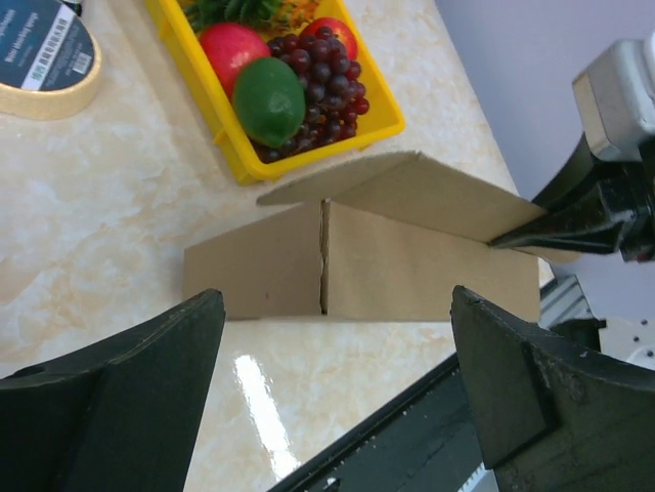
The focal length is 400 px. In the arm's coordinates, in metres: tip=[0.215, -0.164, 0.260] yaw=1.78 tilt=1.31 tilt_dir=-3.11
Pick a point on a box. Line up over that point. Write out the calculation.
Box: pixel (385, 231)
Spot straight below the gripper: (175, 360)
Error right in the picture ~ 0.065 m
Error up in the picture ~ 0.061 m
Picture right, in the arm's axes = (cos(yaw), sin(yaw)) = (cos(1.78), sin(1.78)) = (-0.208, 0.978)
Picture up, in the arm's axes = (-sin(yaw), cos(yaw)) = (-0.978, -0.208)
Move = error right * picture right + error up * picture up = 0.065 * (-0.208, 0.978) + 0.061 * (-0.978, -0.208) = (-0.073, 0.051) m
New position = tip + move = (0.215, -0.164) + (-0.073, 0.051) = (0.142, -0.113) m
Length of the move = sqrt((-0.073)**2 + 0.051**2) = 0.089 m
Lined up already (within 0.02 m)? 0.089 >= 0.02, so no
